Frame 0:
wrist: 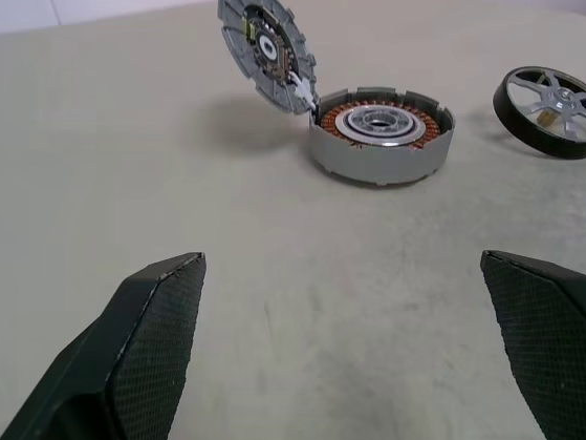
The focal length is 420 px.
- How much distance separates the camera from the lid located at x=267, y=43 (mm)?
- About 249 millimeters.
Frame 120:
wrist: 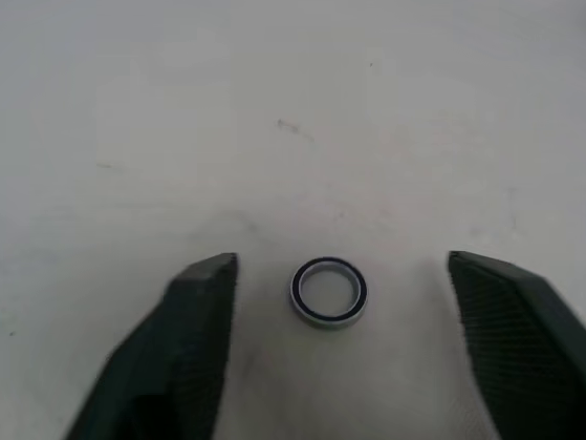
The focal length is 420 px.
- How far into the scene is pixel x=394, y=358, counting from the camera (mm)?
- About 100 millimeters.
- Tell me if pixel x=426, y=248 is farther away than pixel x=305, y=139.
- No.
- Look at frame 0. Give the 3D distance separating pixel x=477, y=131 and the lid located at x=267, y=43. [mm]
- About 164 millimeters.
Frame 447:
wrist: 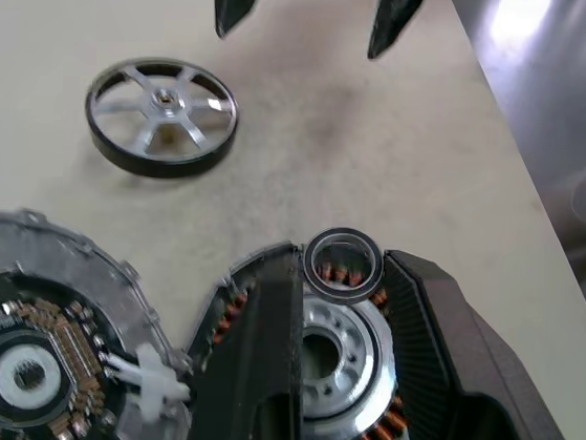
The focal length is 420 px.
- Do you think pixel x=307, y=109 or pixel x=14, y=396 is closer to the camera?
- Pixel x=14, y=396.
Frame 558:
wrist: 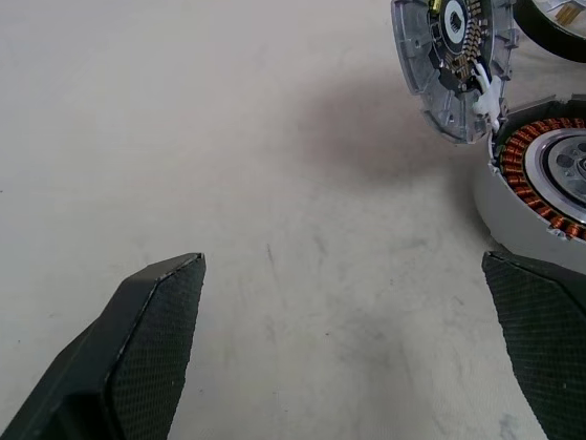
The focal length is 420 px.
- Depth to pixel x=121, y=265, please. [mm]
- About 145 millimeters.
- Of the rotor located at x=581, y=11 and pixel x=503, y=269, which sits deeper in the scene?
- The rotor located at x=581, y=11.
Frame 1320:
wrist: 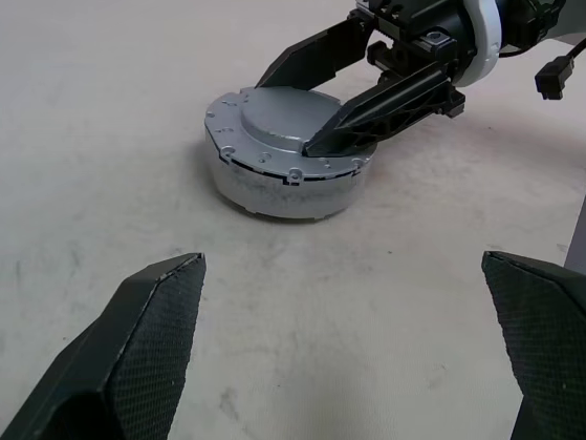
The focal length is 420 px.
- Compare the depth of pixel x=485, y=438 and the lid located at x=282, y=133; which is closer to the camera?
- Pixel x=485, y=438.
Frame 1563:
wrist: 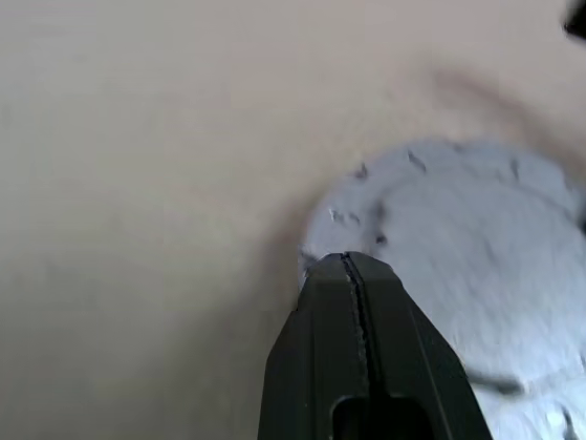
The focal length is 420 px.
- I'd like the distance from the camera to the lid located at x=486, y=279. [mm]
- About 105 millimeters.
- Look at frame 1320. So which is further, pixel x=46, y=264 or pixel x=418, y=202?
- Pixel x=418, y=202.
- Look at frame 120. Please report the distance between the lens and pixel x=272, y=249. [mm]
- About 119 millimeters.
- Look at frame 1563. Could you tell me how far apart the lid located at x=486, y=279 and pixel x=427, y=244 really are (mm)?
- About 17 millimeters.
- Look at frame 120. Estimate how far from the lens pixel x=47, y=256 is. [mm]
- About 116 millimeters.
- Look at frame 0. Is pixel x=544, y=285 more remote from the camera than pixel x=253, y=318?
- No.
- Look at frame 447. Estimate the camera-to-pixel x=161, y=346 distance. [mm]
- About 128 millimeters.
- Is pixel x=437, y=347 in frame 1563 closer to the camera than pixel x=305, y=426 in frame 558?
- Yes.
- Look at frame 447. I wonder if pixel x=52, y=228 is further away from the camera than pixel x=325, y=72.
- No.
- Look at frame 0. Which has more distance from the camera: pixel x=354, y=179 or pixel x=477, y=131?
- Pixel x=477, y=131.
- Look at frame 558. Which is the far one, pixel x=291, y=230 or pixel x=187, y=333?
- Pixel x=291, y=230.
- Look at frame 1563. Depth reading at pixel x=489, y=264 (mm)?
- About 107 millimeters.
